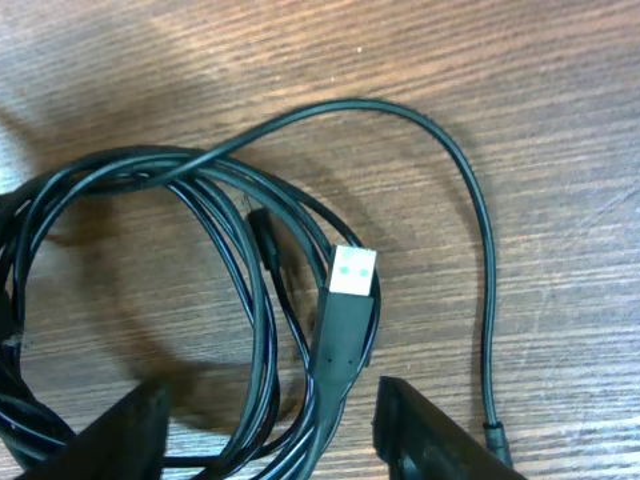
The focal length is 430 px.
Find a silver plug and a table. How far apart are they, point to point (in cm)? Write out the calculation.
Silver plug: at (352, 275), depth ≈ 11.8 cm
Table: at (602, 160), depth ≈ 13.7 cm
Difference in the image plane ≈ 9.0 cm
Depth difference = 13.7 - 11.8 = 1.9 cm
Total distance = √(difference in the image plane² + depth difference²) = √(9.0² + 1.9²) = 9.2 cm
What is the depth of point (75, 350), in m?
0.175
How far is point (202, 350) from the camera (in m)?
0.165
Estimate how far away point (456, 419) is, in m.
0.150
